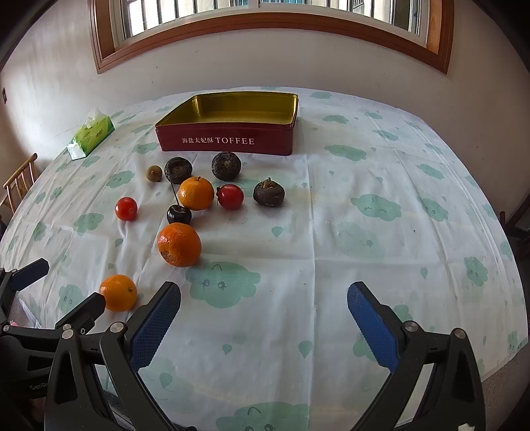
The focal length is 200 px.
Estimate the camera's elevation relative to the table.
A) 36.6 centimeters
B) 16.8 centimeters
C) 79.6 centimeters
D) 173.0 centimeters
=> B
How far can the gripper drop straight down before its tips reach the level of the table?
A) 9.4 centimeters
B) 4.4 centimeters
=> B
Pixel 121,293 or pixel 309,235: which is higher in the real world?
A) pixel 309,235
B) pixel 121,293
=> B
